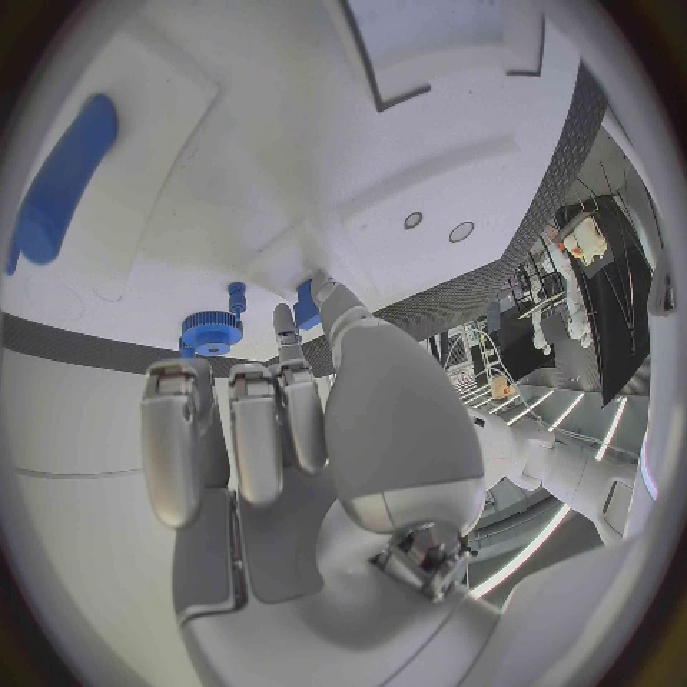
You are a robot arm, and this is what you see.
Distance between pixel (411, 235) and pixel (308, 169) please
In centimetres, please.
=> About 7.9 centimeters, straight-line.
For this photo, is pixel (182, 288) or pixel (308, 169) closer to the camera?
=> It looks like pixel (308, 169) is nearer.
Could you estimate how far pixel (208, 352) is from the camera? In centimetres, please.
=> Roughly 17.3 centimeters from the viewpoint.
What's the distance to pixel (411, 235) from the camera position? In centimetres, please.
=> Close to 12.0 centimeters.
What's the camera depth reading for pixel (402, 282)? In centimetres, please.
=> Roughly 18.8 centimeters from the viewpoint.
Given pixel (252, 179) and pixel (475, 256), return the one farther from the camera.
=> The more distant is pixel (475, 256).
